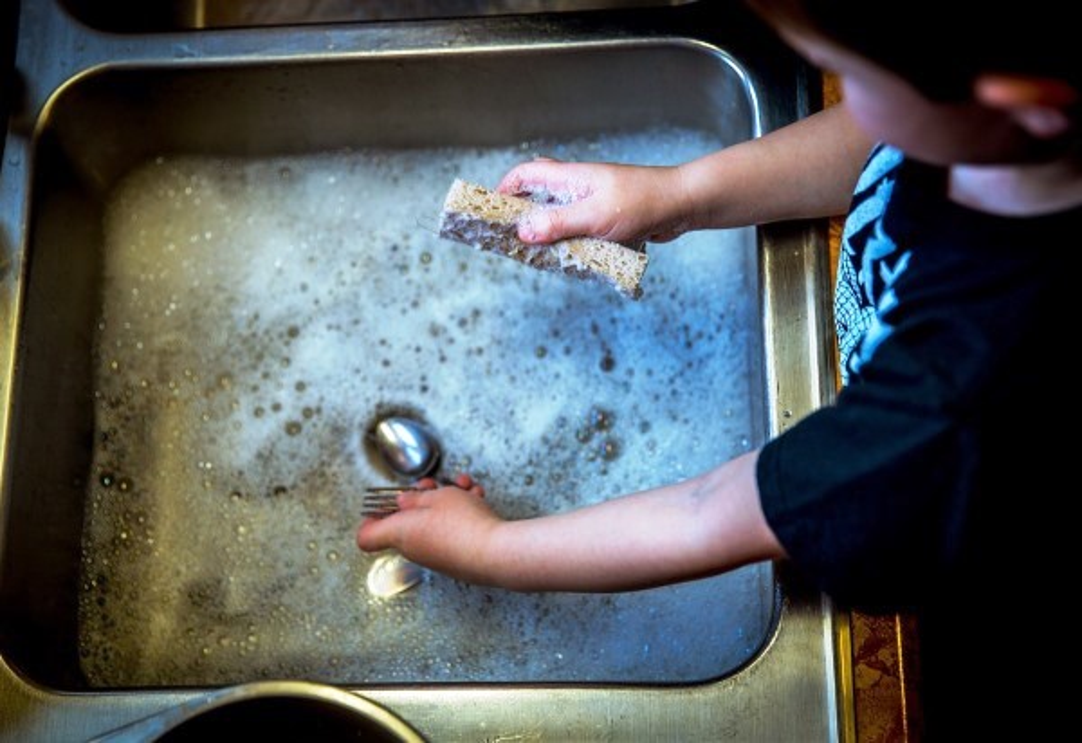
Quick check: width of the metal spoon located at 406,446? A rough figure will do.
4 centimeters.
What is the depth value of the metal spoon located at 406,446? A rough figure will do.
92 centimeters.
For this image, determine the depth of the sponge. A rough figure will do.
84 centimeters.
